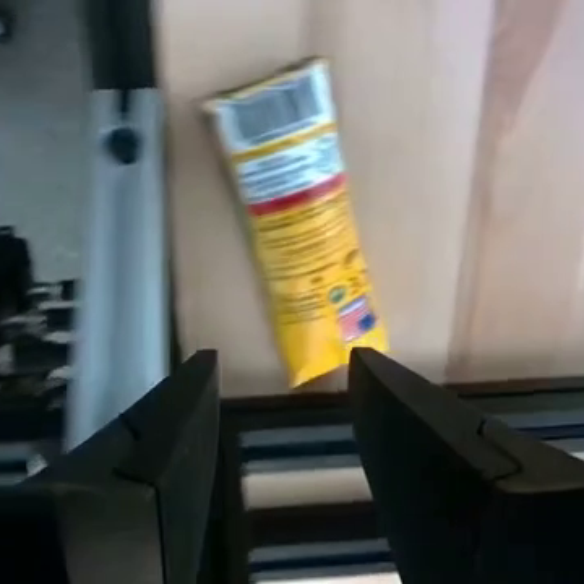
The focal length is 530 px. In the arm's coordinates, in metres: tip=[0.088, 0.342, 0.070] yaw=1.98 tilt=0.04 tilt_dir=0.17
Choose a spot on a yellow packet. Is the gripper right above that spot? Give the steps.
Yellow packet: at (287, 219)
Spot straight below the gripper: (284, 274)
Offset right in the image ~ 0.000 m
Offset up in the image ~ 0.018 m
Image right, in the arm's axes = (cos(yaw), sin(yaw)) = (cos(1.98), sin(1.98)) = (-0.398, 0.917)
Image up, in the arm's axes = (-sin(yaw), cos(yaw)) = (-0.917, -0.398)
Move = offset right * image right + offset up * image up = 0.000 * (-0.398, 0.917) + 0.018 * (-0.917, -0.398) = (-0.017, -0.007) m
New position = tip + move = (0.088, 0.342) + (-0.017, -0.007) = (0.071, 0.335) m
Length of the move = sqrt((-0.017)**2 + (-0.007)**2) = 0.018 m
Lined up (within 0.02 m)? 0.018 < 0.02, so yes
